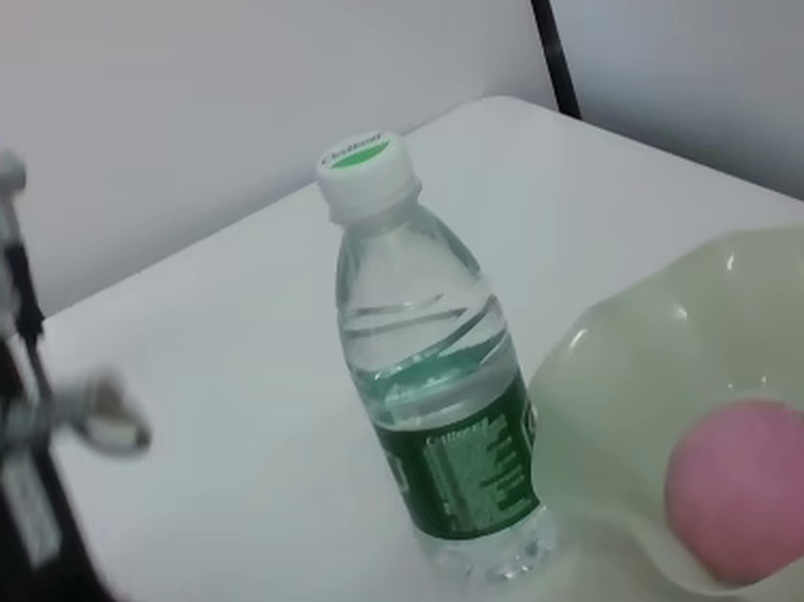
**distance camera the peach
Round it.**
42 centimetres

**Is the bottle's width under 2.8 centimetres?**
no

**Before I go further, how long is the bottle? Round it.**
18 centimetres

